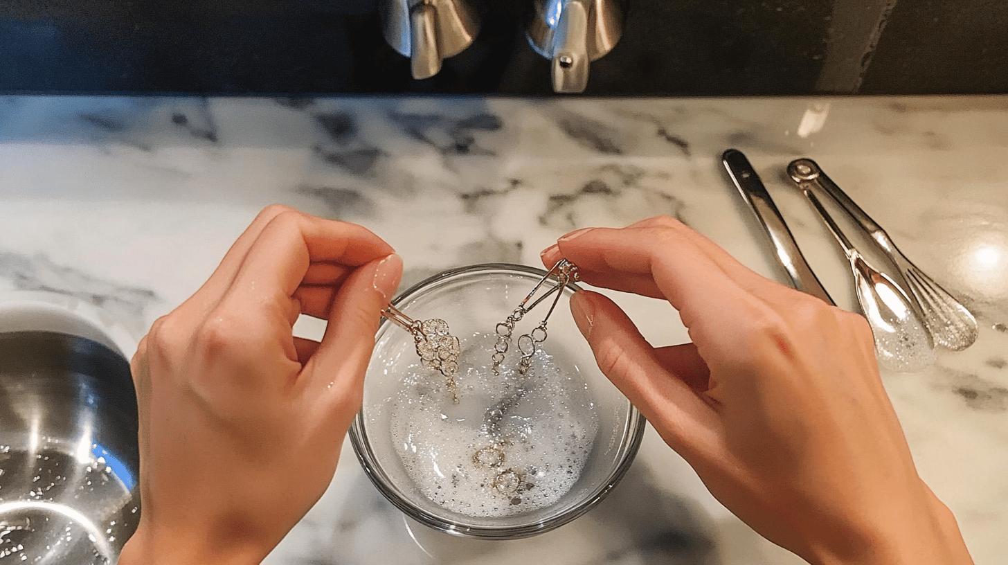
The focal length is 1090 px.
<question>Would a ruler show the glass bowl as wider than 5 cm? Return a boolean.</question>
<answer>true</answer>
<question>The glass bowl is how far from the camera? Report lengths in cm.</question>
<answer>45.0 cm</answer>
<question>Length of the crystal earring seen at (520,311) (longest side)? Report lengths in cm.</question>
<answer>5.8 cm</answer>
